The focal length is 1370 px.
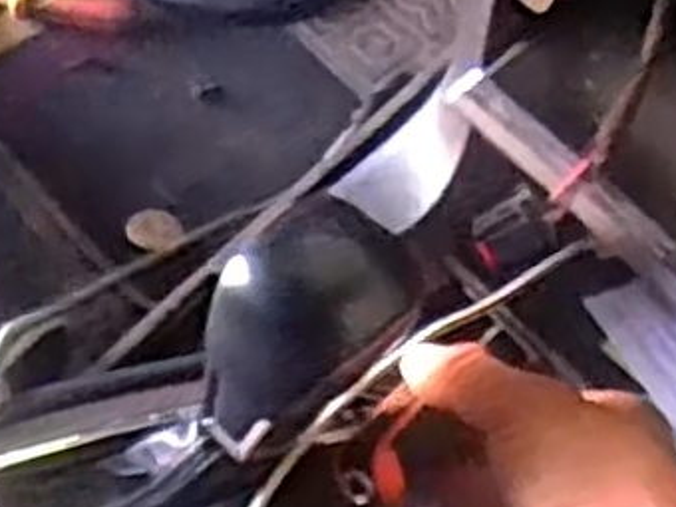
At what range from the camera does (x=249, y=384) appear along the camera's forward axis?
0.437 meters

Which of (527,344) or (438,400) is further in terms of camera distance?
(527,344)

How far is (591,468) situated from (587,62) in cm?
13.9

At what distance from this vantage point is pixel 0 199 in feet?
3.014

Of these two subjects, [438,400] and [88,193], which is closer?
[438,400]

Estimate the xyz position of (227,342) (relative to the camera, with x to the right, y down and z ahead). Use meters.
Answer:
(-0.035, 0.028, 0.434)

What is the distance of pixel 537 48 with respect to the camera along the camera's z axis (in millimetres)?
475

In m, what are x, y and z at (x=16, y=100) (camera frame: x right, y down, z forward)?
(-0.232, -0.110, 0.970)

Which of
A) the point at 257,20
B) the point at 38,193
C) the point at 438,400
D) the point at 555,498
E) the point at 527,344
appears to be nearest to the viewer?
the point at 555,498

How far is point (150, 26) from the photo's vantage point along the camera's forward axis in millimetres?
1013

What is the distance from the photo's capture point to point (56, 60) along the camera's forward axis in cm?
99.1

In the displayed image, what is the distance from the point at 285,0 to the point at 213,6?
0.054 meters

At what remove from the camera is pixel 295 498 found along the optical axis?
0.517 m

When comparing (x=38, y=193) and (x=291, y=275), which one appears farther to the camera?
(x=38, y=193)

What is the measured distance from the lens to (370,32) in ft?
3.344

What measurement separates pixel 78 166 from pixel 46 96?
65mm

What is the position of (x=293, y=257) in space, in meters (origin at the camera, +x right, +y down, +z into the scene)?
(-0.014, 0.001, 0.435)

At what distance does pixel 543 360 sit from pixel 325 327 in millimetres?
124

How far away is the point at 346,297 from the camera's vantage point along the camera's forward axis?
0.433 m

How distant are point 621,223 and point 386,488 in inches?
4.45

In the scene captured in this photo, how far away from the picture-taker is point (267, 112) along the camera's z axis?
3.204 feet

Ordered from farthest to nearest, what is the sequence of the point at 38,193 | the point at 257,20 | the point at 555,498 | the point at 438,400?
the point at 257,20 → the point at 38,193 → the point at 438,400 → the point at 555,498

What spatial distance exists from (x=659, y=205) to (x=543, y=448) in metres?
0.084
